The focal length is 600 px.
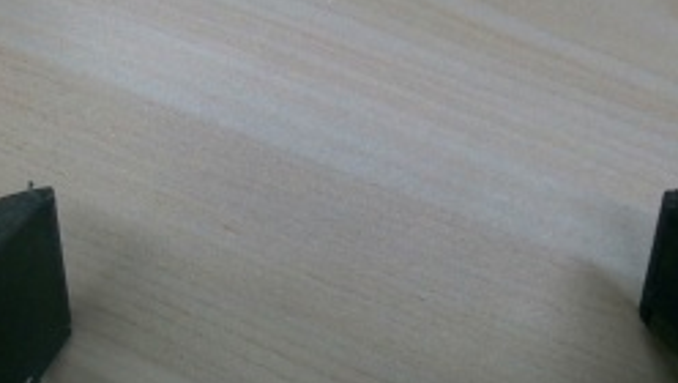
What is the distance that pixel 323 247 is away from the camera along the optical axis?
0.10m

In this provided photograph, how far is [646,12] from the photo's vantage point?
13.0 centimetres

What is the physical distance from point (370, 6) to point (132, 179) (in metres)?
0.06

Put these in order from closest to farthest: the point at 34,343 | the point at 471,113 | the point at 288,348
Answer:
the point at 34,343 → the point at 288,348 → the point at 471,113

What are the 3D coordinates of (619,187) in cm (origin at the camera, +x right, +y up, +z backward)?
(5.1, 0.1, -11.2)

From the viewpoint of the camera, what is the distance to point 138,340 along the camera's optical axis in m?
0.10

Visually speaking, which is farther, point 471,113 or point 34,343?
point 471,113

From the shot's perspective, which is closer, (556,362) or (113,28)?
(556,362)

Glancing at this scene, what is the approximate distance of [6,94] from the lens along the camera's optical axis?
4.50 inches

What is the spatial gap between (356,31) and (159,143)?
4.7 centimetres

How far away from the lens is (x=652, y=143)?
11.6cm

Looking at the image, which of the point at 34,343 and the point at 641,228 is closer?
the point at 34,343

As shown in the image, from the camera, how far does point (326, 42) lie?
12.3 cm

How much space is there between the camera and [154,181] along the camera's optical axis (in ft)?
0.35

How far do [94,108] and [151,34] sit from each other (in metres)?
0.02

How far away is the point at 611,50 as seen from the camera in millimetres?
125

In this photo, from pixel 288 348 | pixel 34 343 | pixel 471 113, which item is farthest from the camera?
pixel 471 113

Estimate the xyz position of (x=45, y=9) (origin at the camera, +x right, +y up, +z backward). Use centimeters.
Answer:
(-6.4, 4.0, -12.4)

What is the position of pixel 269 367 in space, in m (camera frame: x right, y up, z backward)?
(-0.011, -0.028, -0.095)

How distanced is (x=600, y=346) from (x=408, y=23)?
7.2cm

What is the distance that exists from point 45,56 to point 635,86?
0.12 meters

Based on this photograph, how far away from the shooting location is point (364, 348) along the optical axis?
0.320ft
